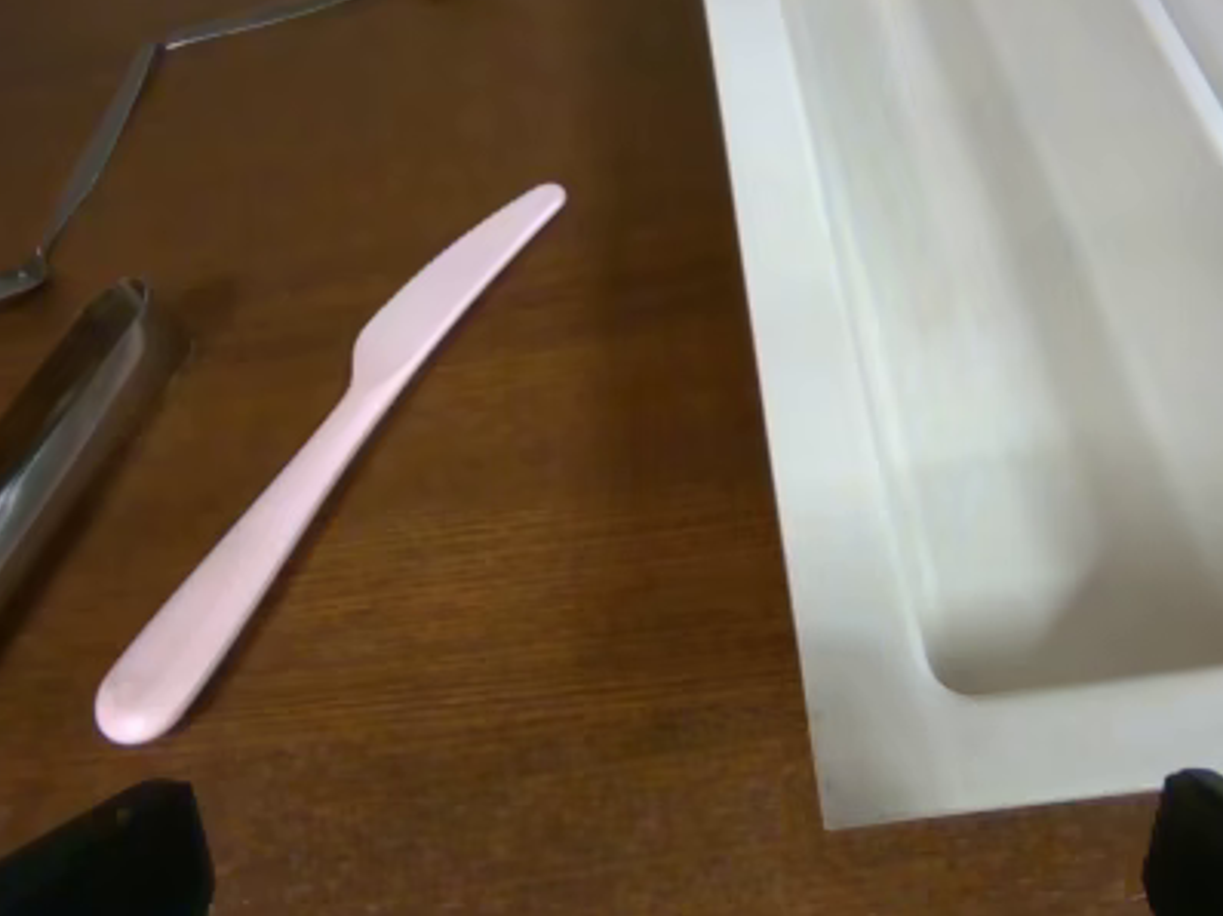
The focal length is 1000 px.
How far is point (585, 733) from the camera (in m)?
0.199
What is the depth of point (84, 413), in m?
0.246
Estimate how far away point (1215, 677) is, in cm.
14.6
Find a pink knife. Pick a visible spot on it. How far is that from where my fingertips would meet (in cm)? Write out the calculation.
Where the fingertips would meet: at (676, 829), depth ≈ 9.5 cm
Pink knife: at (161, 674), depth ≈ 21.7 cm
Ahead = object depth - fingertip depth = 21.7 - 9.5 = 12.2 cm
Right of the fingertips ≈ -11.4 cm
Down from the fingertips ≈ 1.0 cm
Straight-line distance = √(ahead² + right² + down²) = √(12.2² + (-11.4)² + 1.0²) = 16.7 cm
